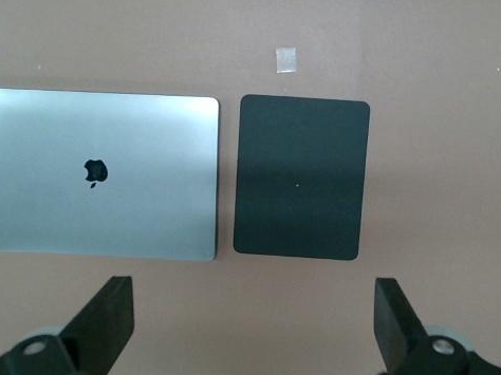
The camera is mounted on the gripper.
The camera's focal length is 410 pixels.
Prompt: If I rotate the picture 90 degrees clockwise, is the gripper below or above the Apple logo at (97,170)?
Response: Below.

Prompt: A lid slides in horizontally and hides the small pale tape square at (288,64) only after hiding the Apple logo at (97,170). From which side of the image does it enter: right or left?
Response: Left.

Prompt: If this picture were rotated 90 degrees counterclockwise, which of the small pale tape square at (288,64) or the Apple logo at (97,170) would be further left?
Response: The small pale tape square.

